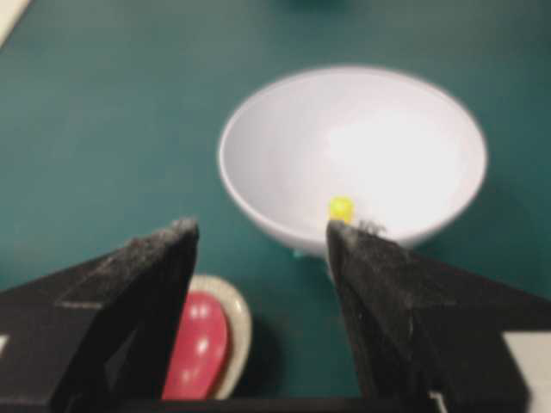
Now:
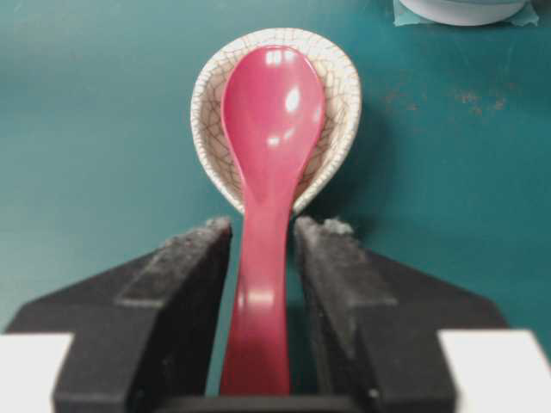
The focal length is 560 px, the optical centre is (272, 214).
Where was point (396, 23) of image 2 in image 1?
[295, 255]
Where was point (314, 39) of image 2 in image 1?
[222, 289]
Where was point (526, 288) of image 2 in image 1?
out of view
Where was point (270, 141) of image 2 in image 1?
[184, 374]
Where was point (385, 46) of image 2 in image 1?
[284, 276]
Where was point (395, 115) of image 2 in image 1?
[283, 338]
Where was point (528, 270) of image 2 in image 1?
out of view
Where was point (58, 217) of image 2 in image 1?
out of view
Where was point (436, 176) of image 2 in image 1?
[306, 392]
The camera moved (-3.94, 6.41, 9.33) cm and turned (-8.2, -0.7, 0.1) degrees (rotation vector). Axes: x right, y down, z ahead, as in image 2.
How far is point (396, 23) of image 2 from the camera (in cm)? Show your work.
Match in image 1: (295, 255)
Lens distortion: small
Without the rotation = (295, 255) rotated by (8.2, 0.7, -0.1) degrees = (302, 175)
Parallax in y = 175 - 23 = 152 px
Pixels from centre = 175 - 214 = -39 px
Depth = (focal length · move down - pixels from centre · move ahead) / parallax = (560 · 6.41 - (-39) · 9.33) / 152 = (3589.6 - (-363.87)) / 152 = 3953.47 / 152 = 26.0 cm
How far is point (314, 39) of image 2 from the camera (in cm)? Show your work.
Match in image 1: (222, 289)
Lens distortion: small
Without the rotation = (222, 289) rotated by (8.2, 0.7, -0.1) degrees = (229, 208)
Parallax in y = 208 - 39 = 169 px
Pixels from centre = 208 - 214 = -6 px
Depth = (focal length · move down - pixels from centre · move ahead) / parallax = (560 · 6.41 - (-6) · 9.33) / 169 = (3589.6 - (-55.98)) / 169 = 3645.58 / 169 = 21.6 cm
